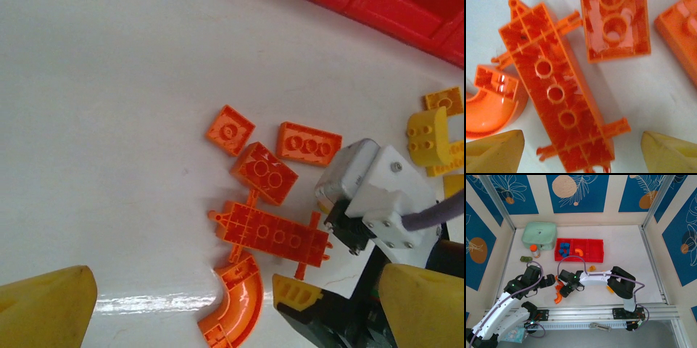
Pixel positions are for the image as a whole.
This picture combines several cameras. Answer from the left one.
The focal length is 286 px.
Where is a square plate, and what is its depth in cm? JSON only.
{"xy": [230, 130], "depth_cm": 23.8}
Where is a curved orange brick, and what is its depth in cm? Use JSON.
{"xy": [238, 308], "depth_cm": 23.1}
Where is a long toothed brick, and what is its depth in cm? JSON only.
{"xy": [272, 233], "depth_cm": 23.2}
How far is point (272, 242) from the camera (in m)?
0.232
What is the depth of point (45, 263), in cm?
19.6
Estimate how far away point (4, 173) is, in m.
0.189
